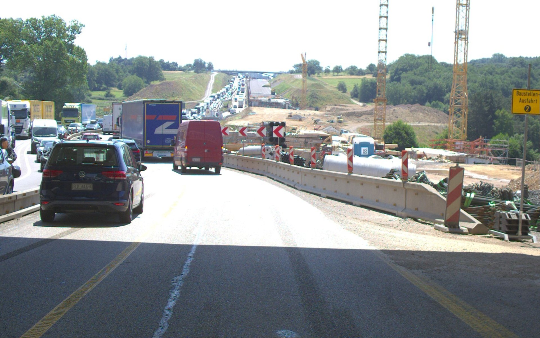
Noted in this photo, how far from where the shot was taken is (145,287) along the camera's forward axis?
417 inches

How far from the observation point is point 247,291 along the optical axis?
1051cm

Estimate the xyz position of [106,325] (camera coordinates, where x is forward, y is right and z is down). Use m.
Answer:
(8.30, -1.39, 1.37)

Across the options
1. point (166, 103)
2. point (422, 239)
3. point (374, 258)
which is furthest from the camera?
point (166, 103)

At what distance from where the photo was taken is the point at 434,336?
7.99m

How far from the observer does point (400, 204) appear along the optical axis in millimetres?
22453

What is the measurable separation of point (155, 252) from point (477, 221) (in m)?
6.97

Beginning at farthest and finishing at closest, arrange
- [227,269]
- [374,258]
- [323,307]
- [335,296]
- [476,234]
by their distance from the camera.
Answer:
[476,234], [374,258], [227,269], [335,296], [323,307]

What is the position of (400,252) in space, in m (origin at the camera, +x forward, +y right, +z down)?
(14.55, 2.00, 1.30)

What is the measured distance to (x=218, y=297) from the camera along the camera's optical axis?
997 centimetres

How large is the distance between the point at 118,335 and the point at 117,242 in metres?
7.57

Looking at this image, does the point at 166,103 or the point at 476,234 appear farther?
the point at 166,103

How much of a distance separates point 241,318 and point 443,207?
1183 centimetres

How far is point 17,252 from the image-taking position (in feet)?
45.3

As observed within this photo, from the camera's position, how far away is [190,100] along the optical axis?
63.2 metres

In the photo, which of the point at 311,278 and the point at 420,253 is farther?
the point at 420,253

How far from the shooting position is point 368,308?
938 cm

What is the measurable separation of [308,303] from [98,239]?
704 centimetres

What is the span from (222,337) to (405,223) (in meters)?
12.6

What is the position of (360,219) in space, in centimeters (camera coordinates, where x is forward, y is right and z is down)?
(2099, 201, 117)

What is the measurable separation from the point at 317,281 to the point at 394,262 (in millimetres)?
2359

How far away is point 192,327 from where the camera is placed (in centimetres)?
835

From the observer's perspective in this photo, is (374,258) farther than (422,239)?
No
